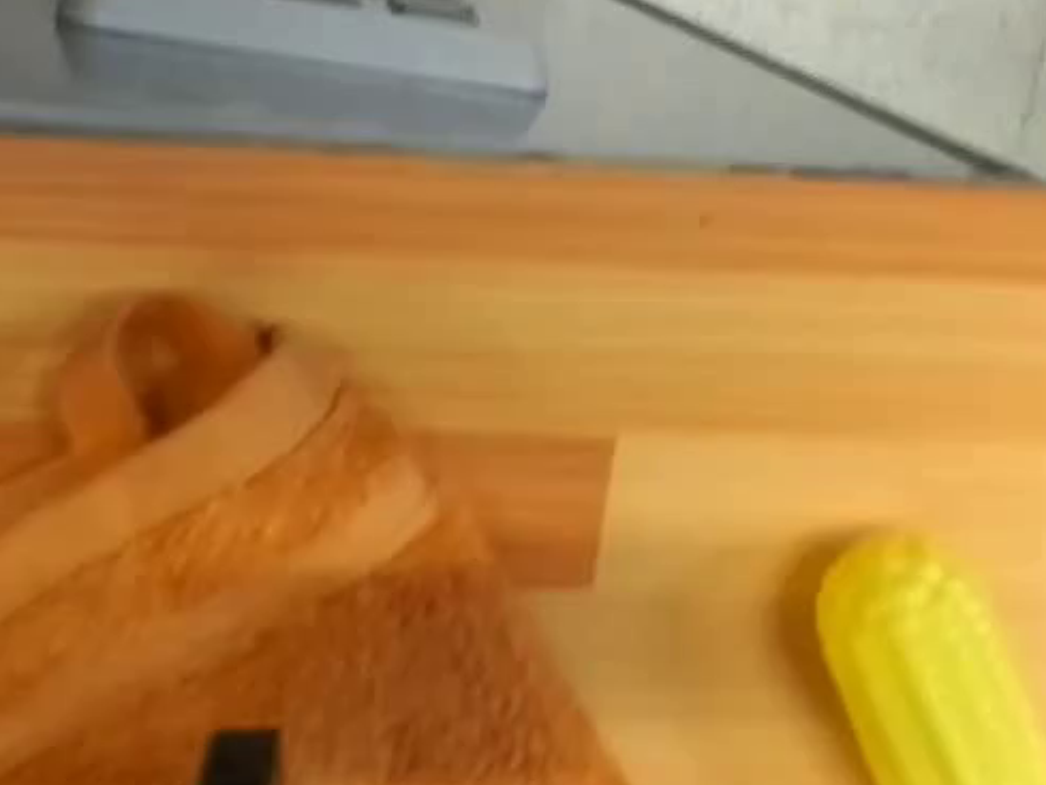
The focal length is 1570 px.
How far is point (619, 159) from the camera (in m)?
0.273
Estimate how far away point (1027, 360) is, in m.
0.295
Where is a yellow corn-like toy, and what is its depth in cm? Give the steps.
Position in the image: (912, 634)
Edge pixels: (865, 758), (1026, 692)
Size in pixels = sqrt((1026 - 865)^2 + (758 - 692)^2) = 174 px
True size ≈ 3.3 cm
Distance = focal length * true size / size in pixels = 1570 * 3.3 / 174 = 29.8 cm
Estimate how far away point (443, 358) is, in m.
0.273
